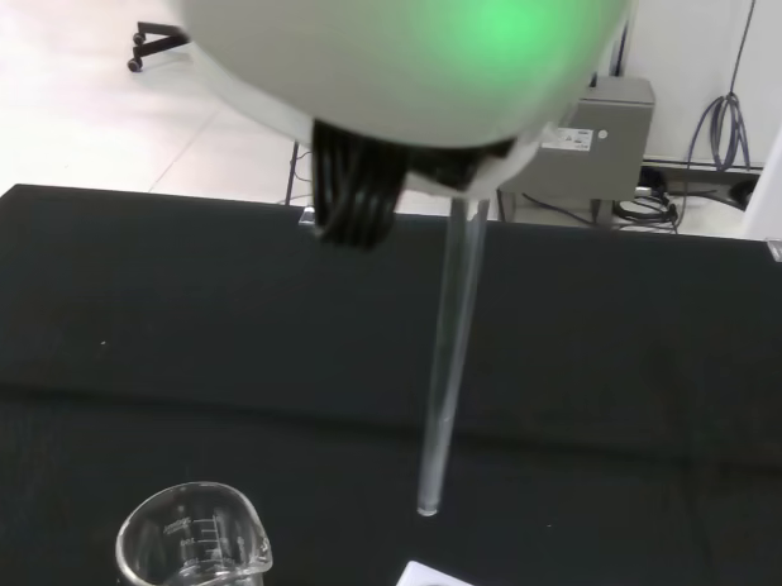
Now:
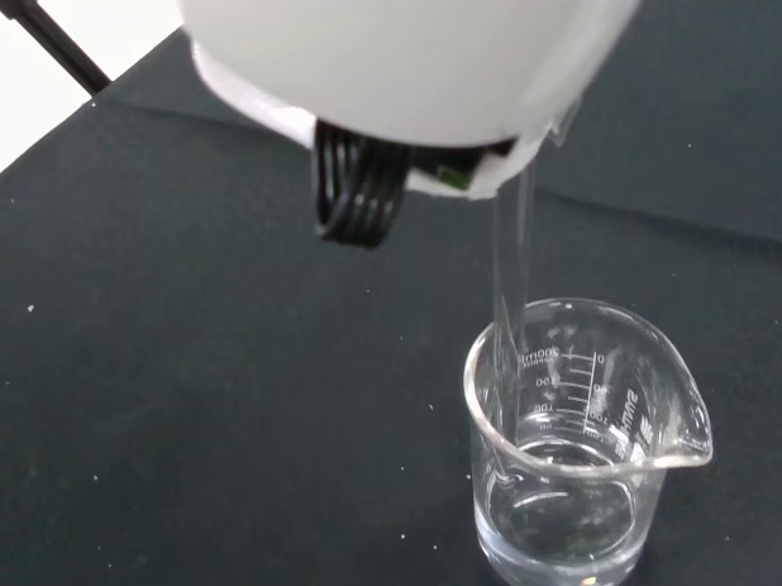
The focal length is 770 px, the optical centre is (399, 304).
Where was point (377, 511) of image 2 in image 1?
out of view
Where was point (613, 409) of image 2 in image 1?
[233, 553]
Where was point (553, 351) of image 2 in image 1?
[187, 519]
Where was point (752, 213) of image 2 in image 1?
[346, 401]
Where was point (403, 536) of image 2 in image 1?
out of view
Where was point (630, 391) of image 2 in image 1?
[239, 538]
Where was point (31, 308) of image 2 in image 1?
out of view
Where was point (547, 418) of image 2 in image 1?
[193, 568]
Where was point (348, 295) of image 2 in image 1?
[49, 508]
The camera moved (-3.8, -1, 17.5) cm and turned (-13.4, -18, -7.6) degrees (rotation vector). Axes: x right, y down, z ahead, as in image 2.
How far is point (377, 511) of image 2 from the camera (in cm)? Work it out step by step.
In image 1: out of view, so can't triangulate
Depth by eye ≈ 31.4 cm
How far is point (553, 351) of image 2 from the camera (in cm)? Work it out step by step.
In image 1: (187, 519)
Lens distortion: small
With the camera's turn undone = (187, 519) rotated by (13.4, 18, 7.6) degrees = (424, 316)
Parallax in x = 424 − 553 = -129 px
Pixels from centre = 424 − 399 = 25 px
Depth = (focal length × move right − pixels from centre × move ahead) ÷ parallax = (770 × (-3.8) − 25 × 17.5) ÷ (-129) = (-2926 − 437.5) ÷ (-129) = -3363.5 ÷ (-129) = 26.1 cm
